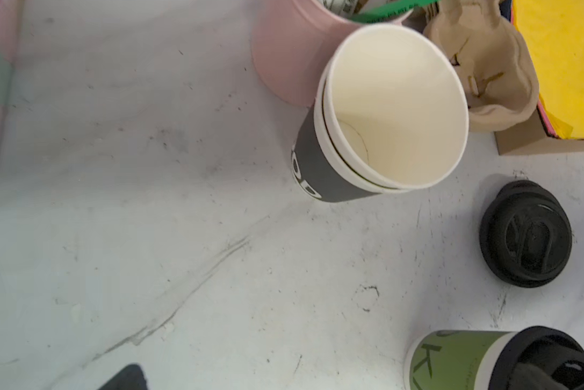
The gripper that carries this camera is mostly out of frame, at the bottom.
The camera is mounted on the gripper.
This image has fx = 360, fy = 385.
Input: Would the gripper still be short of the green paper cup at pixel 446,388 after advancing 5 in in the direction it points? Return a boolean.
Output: false
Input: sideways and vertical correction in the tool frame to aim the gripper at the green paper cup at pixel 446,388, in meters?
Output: 0.074 m to the right / 0.135 m down
